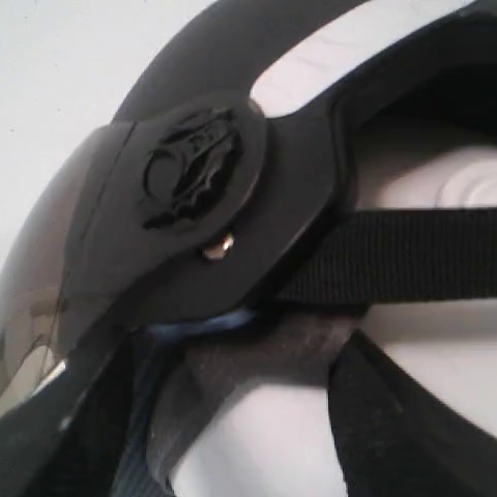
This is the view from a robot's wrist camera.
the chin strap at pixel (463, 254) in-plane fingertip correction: 1.6 inches to the right, 1.4 inches up.
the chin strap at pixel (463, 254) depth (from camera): 3.7 inches.
